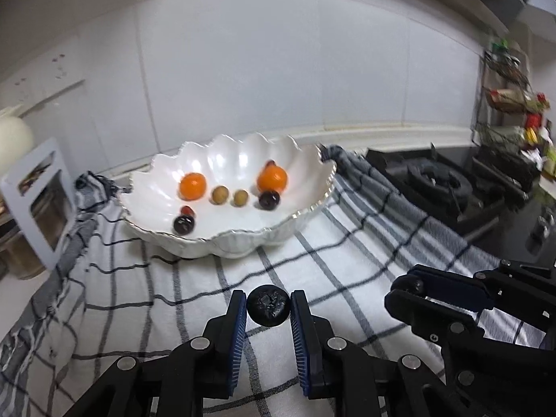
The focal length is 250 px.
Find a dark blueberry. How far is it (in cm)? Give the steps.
Position in the image: (269, 310)
Opposite edges: (268, 284), (268, 327)
Apparent size = 327 - 284 = 43 px
Actual size ≈ 2.2 cm
Depth = focal length × actual size / apparent size = 250 × 2.2 / 43 = 12.8 cm
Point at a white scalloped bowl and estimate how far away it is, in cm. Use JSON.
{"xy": [306, 210], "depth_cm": 22.7}
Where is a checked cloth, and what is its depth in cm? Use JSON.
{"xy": [174, 323], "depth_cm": 21.5}
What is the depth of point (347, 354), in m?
0.073
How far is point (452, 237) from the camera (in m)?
0.228
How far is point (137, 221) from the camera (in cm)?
25.7
